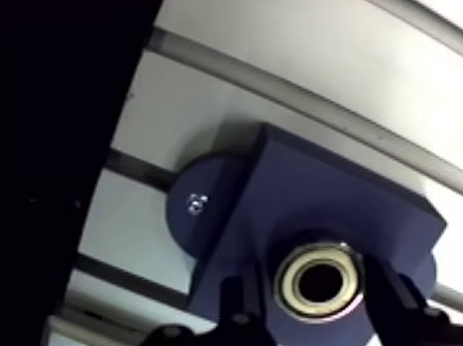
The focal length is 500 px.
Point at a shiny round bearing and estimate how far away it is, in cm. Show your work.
Location: (317, 278)
Edge pixels: (274, 282), (361, 282)
Size in the image = 361 - 274 = 87 px
True size ~ 3.1 cm
Depth = focal length * true size / size in the image = 500 * 3.1 / 87 = 17.8 cm
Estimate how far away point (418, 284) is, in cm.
19.7
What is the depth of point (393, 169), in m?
0.189
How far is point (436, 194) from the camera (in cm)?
19.4
